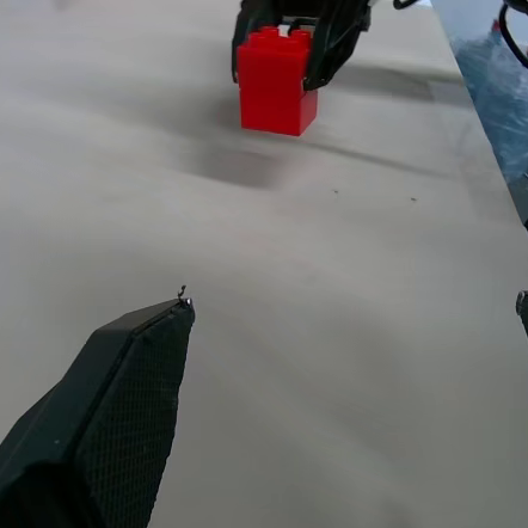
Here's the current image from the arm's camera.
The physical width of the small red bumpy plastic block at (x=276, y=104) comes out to 3.1 cm.
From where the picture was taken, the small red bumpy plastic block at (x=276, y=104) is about 22.8 cm away.
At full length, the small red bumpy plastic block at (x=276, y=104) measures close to 5.0 cm.
